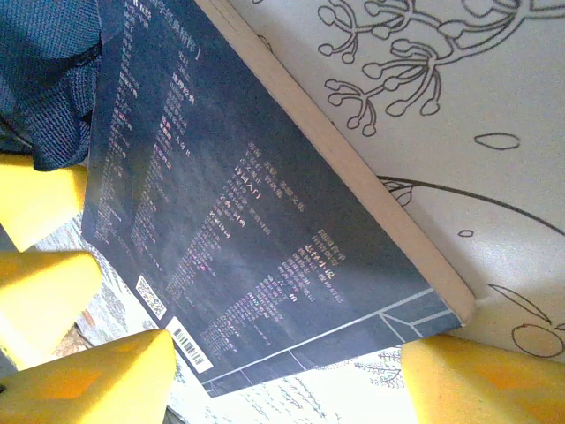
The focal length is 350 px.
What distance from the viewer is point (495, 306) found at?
71 mm

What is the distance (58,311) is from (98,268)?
0.021 metres

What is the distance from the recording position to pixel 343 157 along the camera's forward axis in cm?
7.8

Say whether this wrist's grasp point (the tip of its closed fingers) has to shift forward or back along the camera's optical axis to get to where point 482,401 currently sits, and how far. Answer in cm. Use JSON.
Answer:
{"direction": "back", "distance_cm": 3.5}

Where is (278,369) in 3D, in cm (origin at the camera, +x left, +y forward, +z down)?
(0.3, 13.4, 6.2)

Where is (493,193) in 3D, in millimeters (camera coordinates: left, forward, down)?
(-38, 63, -3)

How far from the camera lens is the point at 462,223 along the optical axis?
0.227 ft

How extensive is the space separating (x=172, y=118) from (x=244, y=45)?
0.037 m

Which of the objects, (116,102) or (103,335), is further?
(103,335)

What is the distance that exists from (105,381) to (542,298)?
85mm

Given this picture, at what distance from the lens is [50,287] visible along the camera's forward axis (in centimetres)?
11.5

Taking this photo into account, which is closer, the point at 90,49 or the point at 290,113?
the point at 290,113

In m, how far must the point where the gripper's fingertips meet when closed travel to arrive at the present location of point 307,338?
0.019

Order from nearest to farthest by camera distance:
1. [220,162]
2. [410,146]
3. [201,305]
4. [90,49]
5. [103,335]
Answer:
[410,146]
[220,162]
[90,49]
[201,305]
[103,335]

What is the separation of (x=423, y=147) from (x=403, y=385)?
0.072 meters

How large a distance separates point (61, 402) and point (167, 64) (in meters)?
0.085

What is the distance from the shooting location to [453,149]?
0.065 meters

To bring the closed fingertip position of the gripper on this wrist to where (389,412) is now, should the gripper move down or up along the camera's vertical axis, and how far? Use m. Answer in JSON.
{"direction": "down", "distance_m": 0.029}

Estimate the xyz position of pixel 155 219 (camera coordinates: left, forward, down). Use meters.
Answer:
(0.055, 0.146, 0.003)

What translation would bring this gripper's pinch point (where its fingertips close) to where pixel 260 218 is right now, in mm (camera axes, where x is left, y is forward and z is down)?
(8, 6, -34)

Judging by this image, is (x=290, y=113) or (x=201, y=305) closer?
(x=290, y=113)

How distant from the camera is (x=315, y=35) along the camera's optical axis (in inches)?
2.95

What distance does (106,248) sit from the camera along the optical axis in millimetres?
212

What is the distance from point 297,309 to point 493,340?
5.3cm

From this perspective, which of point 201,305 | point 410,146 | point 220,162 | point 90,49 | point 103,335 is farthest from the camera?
point 103,335

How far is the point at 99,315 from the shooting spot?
16.58 inches

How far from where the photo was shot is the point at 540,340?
6.8cm
